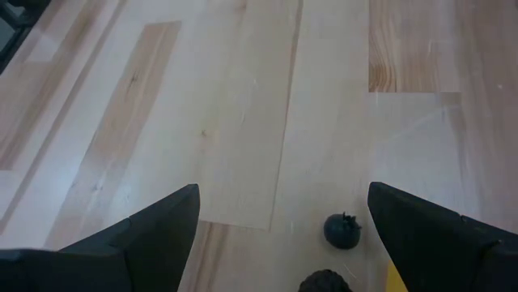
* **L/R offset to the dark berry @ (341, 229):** right by 1 inch
